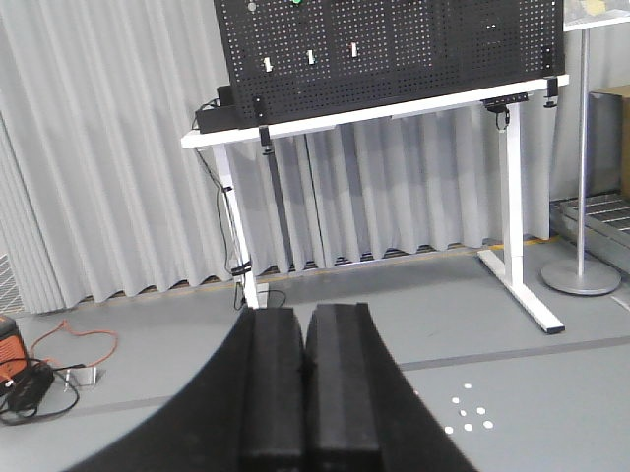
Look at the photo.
[request] Point (337, 98) or point (622, 51): which one is nearer the camera?
[reply] point (337, 98)
[request] Which is nearest the camera out of point (461, 166) and point (589, 383)?
[reply] point (589, 383)
[request] Next, the distance between point (148, 110) and point (225, 443). Measure in m. Digits only.
[reply] 2.23
[request] what depth is point (225, 443) at
Measure in m. Digits only.
[reply] 0.07
[request] Looking from the camera, how much further away is point (148, 110) than point (336, 434) in m? Digits only.
[reply] 2.06
